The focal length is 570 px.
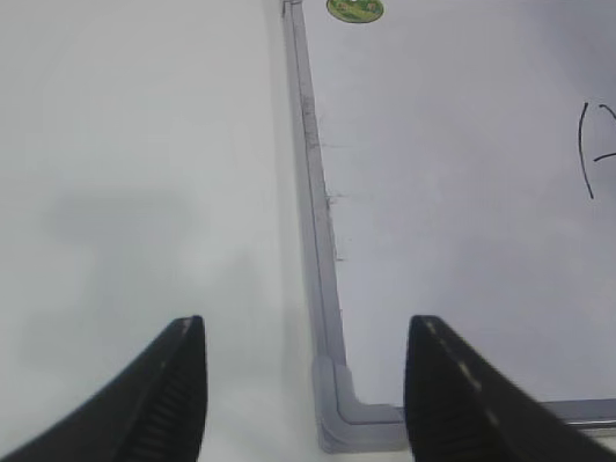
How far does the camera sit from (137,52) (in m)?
0.483

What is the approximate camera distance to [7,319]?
33.1 centimetres

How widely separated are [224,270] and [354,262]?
0.274 ft

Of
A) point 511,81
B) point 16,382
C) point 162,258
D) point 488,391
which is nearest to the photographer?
point 488,391

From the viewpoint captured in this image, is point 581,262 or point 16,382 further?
point 581,262

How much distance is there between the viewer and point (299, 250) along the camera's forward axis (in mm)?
377

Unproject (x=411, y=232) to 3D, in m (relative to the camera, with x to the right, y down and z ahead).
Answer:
(0.069, 0.001, 0.382)

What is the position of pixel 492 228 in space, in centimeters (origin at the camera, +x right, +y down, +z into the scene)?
(12.5, -0.2, 39.0)

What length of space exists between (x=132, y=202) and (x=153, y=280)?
66 millimetres

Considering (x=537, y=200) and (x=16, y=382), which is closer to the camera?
(x=16, y=382)

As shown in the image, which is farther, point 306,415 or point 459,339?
point 306,415

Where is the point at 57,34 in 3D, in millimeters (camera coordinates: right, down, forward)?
(-218, -171, 488)

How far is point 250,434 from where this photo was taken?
30.6 cm

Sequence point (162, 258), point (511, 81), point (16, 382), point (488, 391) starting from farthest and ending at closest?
1. point (511, 81)
2. point (162, 258)
3. point (16, 382)
4. point (488, 391)

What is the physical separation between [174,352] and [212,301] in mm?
254

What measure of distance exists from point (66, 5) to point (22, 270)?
0.941 feet

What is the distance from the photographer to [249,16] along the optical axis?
526mm

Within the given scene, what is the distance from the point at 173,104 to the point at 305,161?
0.122 metres

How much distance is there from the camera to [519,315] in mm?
352

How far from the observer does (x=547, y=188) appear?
0.415m

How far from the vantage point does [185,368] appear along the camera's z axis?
0.331ft

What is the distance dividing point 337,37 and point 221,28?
0.349ft

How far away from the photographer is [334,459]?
302 mm
